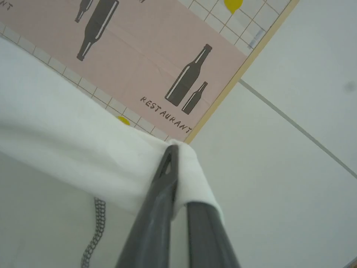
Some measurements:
Query: Q: distance between the spot at pixel (141,14) and the spot at pixel (307,122), in inches? Tell me briefly.
Result: I'd say 26.9 inches.
Query: For this image, determine the depth of the spot at pixel (273,192). (in inches) Tell me briefly.
Result: Approximately 32.2 inches.
Query: am i right that the spot at pixel (307,122) is further from camera than the spot at pixel (145,49)
True or false?
Result: True
Query: Need depth of the spot at pixel (240,33) from the camera. (in inches) Tell me briefly.
Result: I'd say 18.9 inches.
